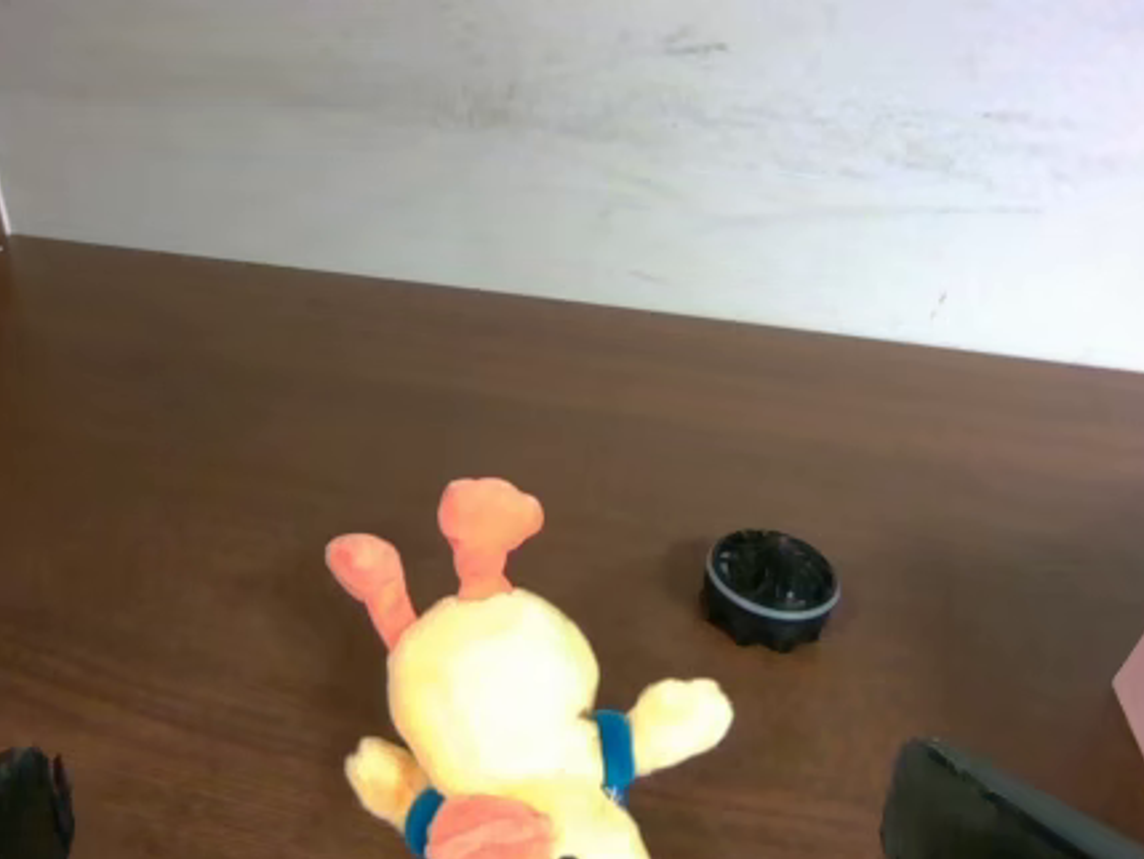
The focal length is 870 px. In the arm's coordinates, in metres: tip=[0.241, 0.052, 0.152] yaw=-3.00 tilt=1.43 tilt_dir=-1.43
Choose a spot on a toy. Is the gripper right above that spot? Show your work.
Toy: at (500, 798)
Where the gripper would land: below the image
Error right in the image ≈ 0.010 m
Error up in the image ≈ 0.081 m
Image right, in the arm's axes = (cos(yaw), sin(yaw)) = (cos(-3.00), sin(-3.00)) = (-0.990, -0.141)
Image up, in the arm's axes = (-sin(yaw), cos(yaw)) = (0.141, -0.990)
Move = error right * image right + error up * image up = 0.010 * (-0.990, -0.141) + 0.081 * (0.141, -0.990) = (0.002, -0.082) m
Target = tip + move = (0.241, 0.052) + (0.002, -0.082) = (0.243, -0.030) m
Length of the move = sqrt(0.002^2 + (-0.082)^2) = 0.082 m
Lined up (within 0.02 m)? 0.082 >= 0.02, so no
